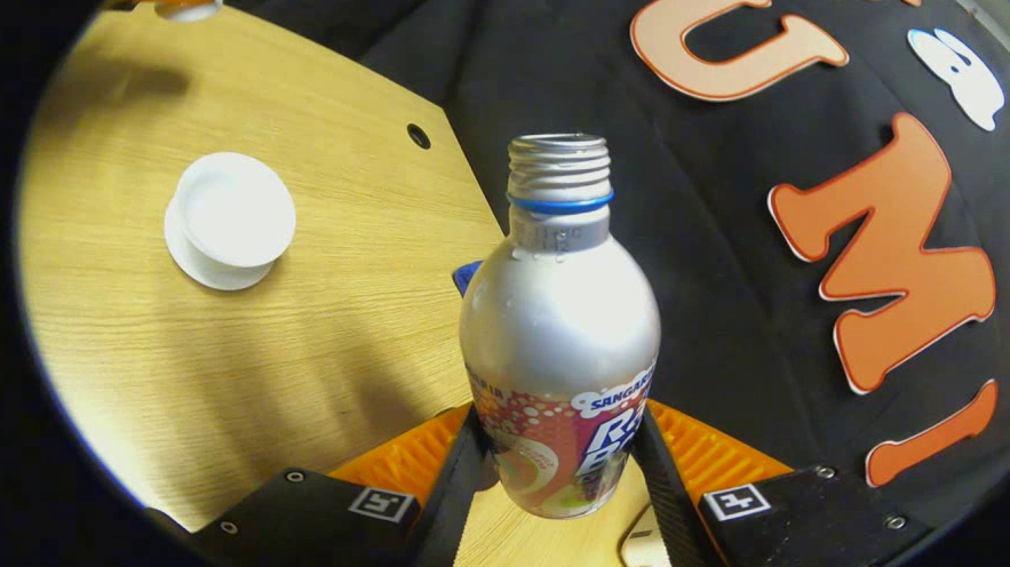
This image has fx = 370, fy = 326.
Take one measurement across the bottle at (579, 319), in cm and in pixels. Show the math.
True size ≈ 5.7 cm
Edges: (461, 346), (656, 302)
Apparent size = √((656 - 461)² + (346 - 302)²) = 200 px
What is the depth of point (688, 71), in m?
0.51
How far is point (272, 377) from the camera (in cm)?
18.6
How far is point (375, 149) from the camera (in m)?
0.49
